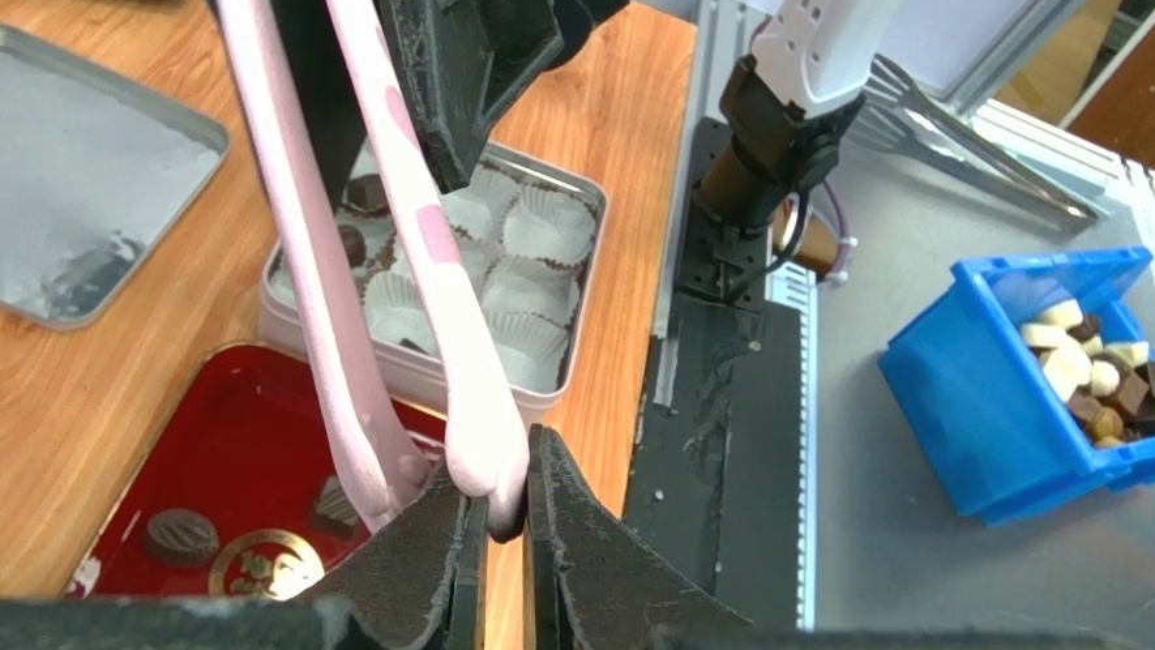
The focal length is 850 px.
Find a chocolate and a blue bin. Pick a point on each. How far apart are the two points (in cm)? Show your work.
Chocolate: pixel (179, 538), depth: about 41.7 cm
Blue bin: pixel (1014, 457), depth: about 53.6 cm
Gap across the image: about 48.5 cm
Depth gap = 53.6 - 41.7 = 11.9 cm
Straight-line distance = sqrt(gap across the image^2 + depth gap^2) = sqrt(48.5^2 + 11.9^2) = 49.9 cm
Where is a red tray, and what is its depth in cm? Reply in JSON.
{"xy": [236, 466], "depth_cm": 45.5}
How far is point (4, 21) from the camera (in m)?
0.570
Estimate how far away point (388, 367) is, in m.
0.478
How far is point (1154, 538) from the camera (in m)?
0.633
